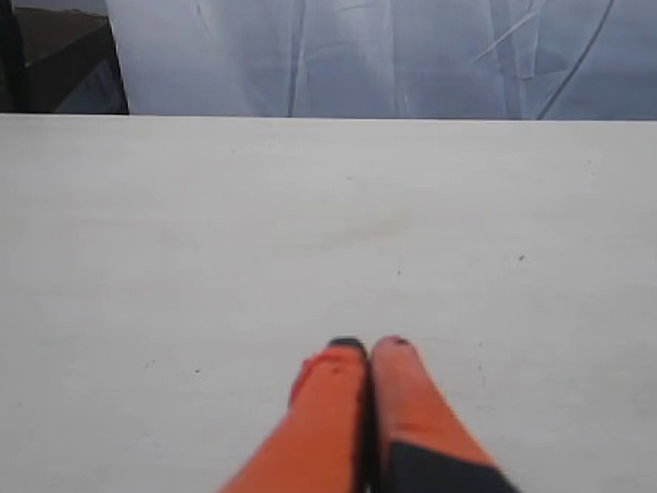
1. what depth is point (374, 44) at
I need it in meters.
Approx. 0.780 m.
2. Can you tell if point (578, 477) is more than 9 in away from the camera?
Yes.
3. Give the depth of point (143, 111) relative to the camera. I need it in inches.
Approx. 32.7 in.
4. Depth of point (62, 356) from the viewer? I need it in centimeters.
Approx. 42.1 cm.
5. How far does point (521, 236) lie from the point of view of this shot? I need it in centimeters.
Approx. 50.3 cm.
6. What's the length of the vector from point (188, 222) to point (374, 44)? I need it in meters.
Approx. 0.351 m.
